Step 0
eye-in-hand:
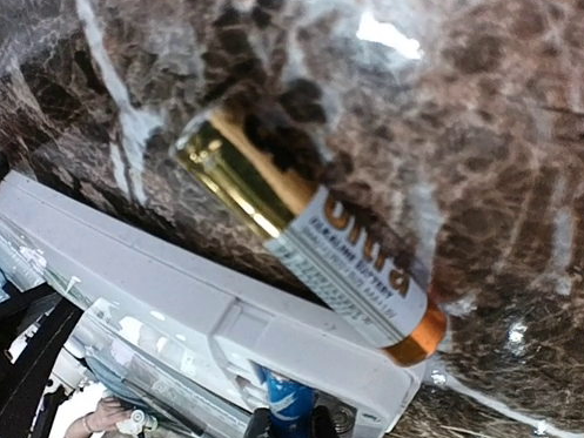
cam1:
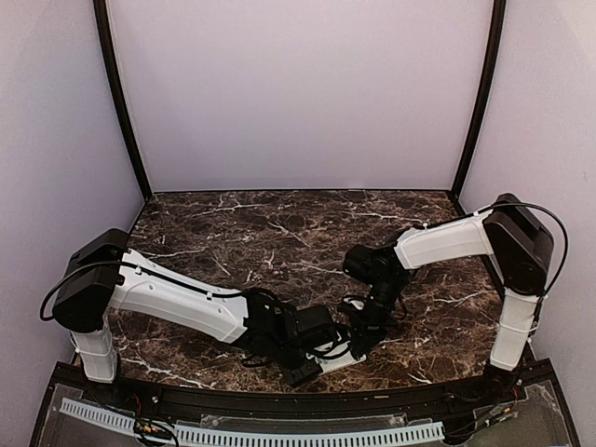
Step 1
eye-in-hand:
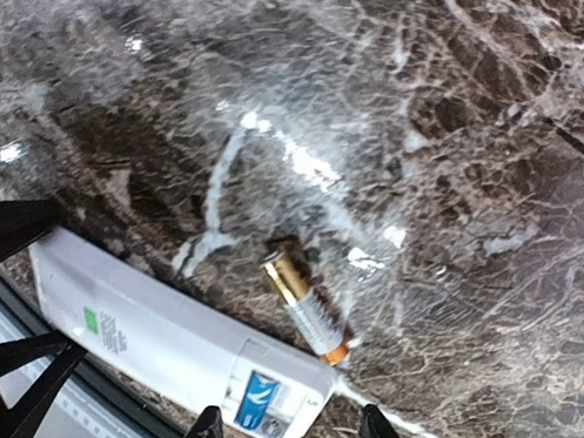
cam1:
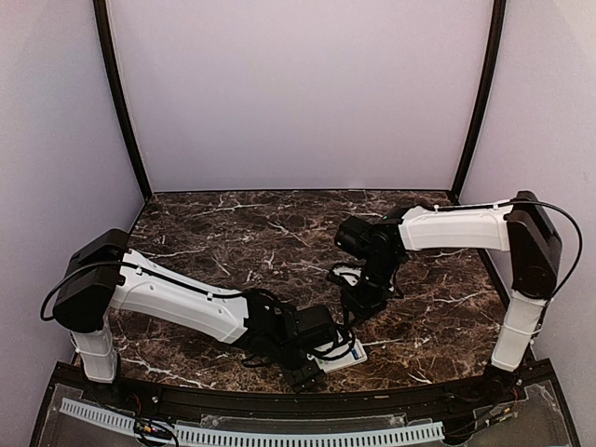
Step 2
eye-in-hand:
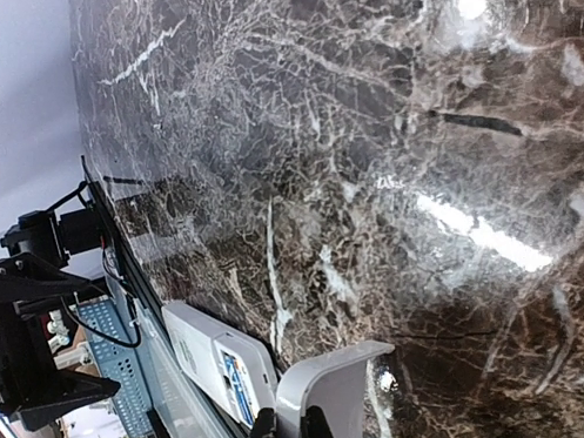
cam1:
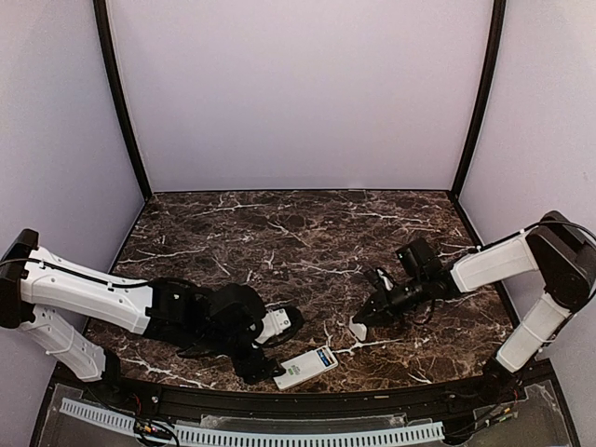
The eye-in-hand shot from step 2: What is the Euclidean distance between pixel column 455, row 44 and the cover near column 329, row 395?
8.8 cm
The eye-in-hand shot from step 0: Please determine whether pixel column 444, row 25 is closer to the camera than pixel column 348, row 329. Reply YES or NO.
YES
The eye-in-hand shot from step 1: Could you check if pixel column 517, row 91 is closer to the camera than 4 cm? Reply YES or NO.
NO
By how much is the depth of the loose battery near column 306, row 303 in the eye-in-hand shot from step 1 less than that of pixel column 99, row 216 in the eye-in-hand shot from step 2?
41.0 cm
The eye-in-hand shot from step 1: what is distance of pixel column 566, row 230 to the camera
9.0 cm
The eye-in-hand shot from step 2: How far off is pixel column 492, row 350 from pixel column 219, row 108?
13.1 cm
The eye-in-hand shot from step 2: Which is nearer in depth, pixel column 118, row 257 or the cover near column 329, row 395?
the cover near column 329, row 395
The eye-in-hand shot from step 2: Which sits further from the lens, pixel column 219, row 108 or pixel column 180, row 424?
pixel column 180, row 424
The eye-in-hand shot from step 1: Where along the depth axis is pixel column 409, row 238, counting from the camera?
10.7 cm
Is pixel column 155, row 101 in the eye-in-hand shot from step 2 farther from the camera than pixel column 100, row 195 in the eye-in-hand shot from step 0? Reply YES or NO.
YES
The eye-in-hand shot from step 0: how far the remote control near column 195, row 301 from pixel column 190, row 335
0.7 cm
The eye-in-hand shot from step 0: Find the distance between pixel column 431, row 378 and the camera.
7.3 cm
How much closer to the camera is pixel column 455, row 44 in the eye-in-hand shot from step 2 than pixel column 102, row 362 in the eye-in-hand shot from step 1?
13.5 cm
